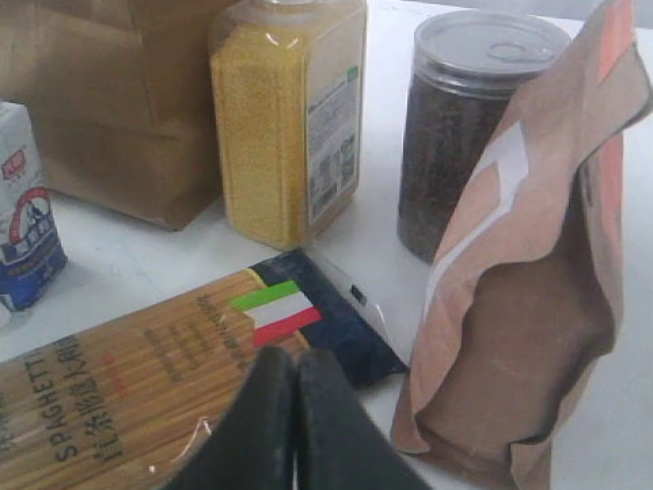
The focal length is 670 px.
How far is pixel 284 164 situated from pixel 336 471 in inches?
11.02

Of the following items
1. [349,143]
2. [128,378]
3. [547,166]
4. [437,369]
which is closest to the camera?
[547,166]

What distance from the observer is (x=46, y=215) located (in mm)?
342

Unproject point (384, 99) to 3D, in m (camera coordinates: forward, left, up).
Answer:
(0.545, -0.047, 0.119)

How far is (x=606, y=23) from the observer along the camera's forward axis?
0.664ft

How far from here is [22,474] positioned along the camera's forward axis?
24.8cm

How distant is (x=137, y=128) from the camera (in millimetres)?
353

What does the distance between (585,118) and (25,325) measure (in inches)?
11.17

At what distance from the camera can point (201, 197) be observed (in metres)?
0.41

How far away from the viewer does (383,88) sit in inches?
22.06

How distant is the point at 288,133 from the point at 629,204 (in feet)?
0.76

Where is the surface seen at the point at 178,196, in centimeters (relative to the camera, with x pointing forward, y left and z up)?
(38.9, 8.7, 2.9)

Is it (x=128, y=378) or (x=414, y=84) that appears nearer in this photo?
(x=128, y=378)

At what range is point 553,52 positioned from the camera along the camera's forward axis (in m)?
0.32

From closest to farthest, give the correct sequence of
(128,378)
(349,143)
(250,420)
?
(250,420)
(128,378)
(349,143)

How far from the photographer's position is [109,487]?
0.820 feet

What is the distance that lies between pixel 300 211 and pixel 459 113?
10.3cm

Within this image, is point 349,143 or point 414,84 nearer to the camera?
point 414,84

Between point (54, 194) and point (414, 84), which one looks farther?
point (54, 194)

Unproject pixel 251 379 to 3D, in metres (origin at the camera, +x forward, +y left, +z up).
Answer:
(0.104, 0.012, -0.021)

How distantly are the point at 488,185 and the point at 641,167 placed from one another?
0.26 metres

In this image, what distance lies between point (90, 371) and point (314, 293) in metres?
0.11

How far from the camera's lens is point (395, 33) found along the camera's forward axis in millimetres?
657
